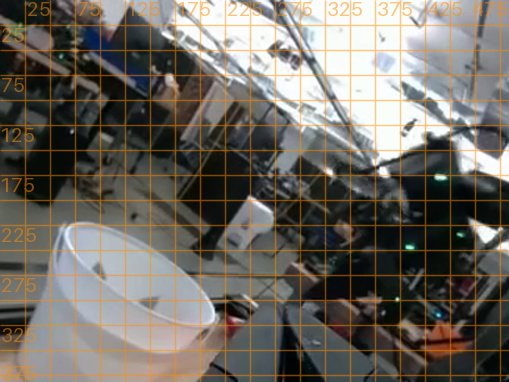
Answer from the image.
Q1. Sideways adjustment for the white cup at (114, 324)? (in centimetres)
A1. 10.4 cm to the left

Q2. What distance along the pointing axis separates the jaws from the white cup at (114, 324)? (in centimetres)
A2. 21.1 cm

